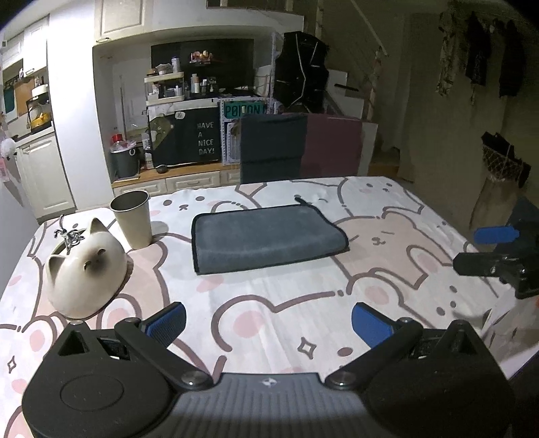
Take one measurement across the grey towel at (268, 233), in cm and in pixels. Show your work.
True size: about 30.6 cm
Edges: (191, 248), (332, 222)
Apparent size = sqrt((332 - 191)^2 + (248 - 222)^2) = 143 px
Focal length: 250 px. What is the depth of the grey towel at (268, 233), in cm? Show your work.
Distance = focal length * true size / apparent size = 250 * 30.6 / 143 = 53.5 cm
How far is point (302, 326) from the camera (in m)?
0.366
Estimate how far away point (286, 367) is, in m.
0.311
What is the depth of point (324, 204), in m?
0.655
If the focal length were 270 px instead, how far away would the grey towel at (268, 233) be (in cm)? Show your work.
Distance = focal length * true size / apparent size = 270 * 30.6 / 143 = 57.8 cm
